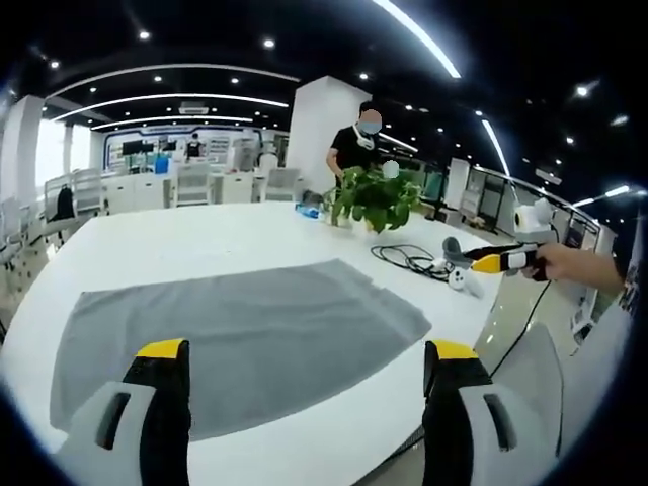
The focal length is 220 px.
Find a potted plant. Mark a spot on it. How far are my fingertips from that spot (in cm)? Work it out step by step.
Where the fingertips would meet: at (311, 328), depth ~ 12.4 cm
Potted plant: at (372, 197), depth ~ 74.5 cm
Ahead = object depth - fingertip depth = 74.5 - 12.4 = 62.1 cm
Right of the fingertips ~ 20.6 cm
Down from the fingertips ~ -22.4 cm
Total distance = sqrt(ahead**2 + right**2 + down**2) = sqrt(62.1**2 + 20.6**2 + (-22.4)**2) = 69.2 cm
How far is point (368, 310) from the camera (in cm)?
42.4
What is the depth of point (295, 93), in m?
3.79
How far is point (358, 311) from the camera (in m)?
0.42
